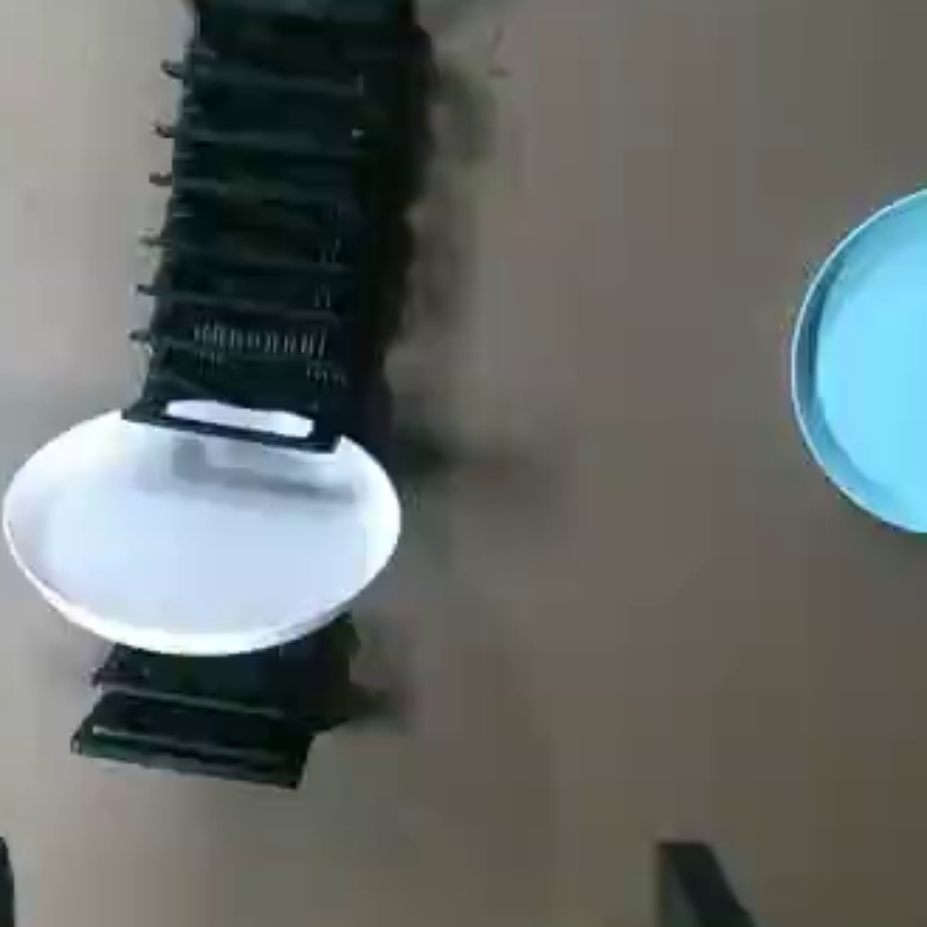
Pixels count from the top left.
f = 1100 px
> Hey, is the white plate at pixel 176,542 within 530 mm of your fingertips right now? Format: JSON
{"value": true}
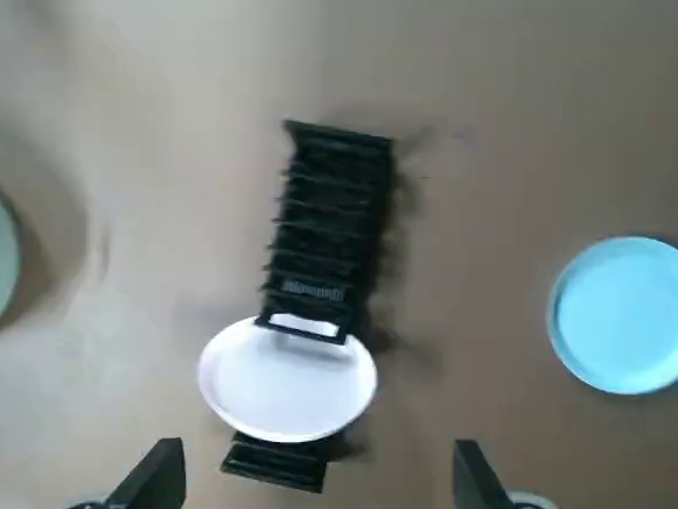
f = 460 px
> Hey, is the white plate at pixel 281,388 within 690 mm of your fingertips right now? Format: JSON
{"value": true}
